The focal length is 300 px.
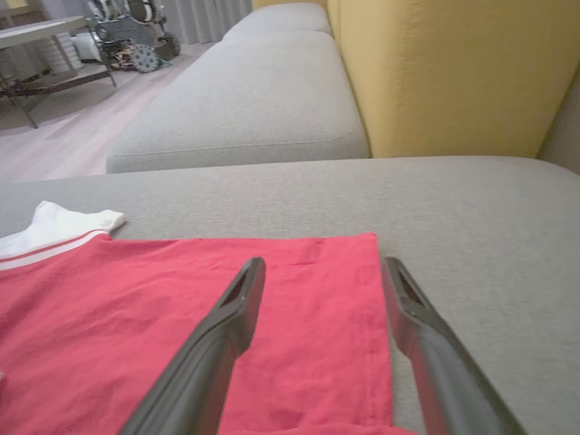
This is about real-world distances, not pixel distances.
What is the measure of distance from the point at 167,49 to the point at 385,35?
2.88m

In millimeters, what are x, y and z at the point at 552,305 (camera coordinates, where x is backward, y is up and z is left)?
(-218, -72, -217)

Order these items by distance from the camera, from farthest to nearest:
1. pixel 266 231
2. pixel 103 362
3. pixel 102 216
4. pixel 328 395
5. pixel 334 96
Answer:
pixel 334 96 > pixel 102 216 > pixel 266 231 > pixel 103 362 > pixel 328 395

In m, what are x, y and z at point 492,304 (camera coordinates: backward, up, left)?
(-0.225, -0.072, -0.167)

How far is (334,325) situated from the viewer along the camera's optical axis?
0.739 ft

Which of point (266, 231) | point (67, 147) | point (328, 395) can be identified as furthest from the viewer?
point (67, 147)

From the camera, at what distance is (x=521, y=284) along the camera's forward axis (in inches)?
9.31

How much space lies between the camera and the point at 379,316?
220 mm

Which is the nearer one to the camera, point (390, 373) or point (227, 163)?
point (390, 373)

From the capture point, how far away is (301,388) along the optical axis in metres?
0.20

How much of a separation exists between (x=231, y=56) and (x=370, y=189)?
897 mm

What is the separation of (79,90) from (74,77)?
19.78 inches

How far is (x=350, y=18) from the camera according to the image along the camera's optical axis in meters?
0.92

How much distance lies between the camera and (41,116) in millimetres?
2036

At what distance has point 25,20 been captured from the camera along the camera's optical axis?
2.39 m

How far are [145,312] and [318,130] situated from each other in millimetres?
475

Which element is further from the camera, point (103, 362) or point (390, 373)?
point (103, 362)

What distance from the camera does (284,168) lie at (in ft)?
1.48

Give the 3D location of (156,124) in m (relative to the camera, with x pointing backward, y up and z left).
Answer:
(-0.683, 0.198, 0.284)

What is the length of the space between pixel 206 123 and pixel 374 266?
1.728ft

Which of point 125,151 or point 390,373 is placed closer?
point 390,373

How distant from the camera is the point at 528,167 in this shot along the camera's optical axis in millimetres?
399

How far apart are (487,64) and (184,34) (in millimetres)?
3681
